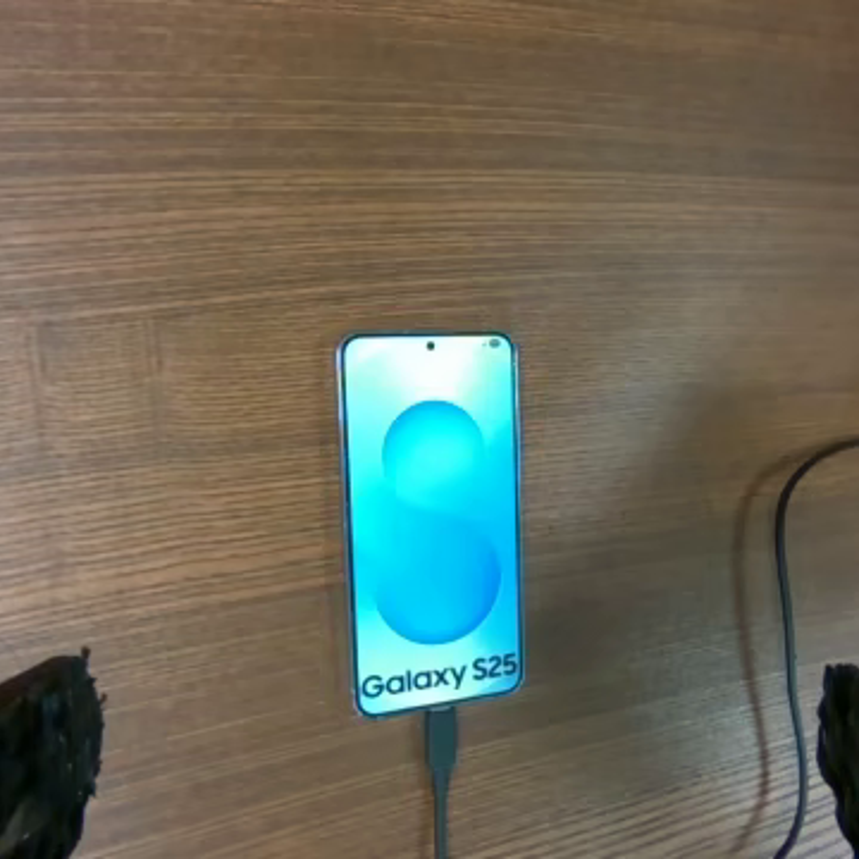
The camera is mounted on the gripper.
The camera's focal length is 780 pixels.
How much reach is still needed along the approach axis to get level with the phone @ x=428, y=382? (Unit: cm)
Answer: The axial distance from the jaws to the phone @ x=428, y=382 is 20.2 centimeters.
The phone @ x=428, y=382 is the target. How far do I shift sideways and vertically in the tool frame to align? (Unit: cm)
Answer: The in-plane displacement from the gripper axis to the phone @ x=428, y=382 amounts to 1.7 centimeters to the left and 4.1 centimeters down.
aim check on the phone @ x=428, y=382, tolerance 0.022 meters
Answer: Nope
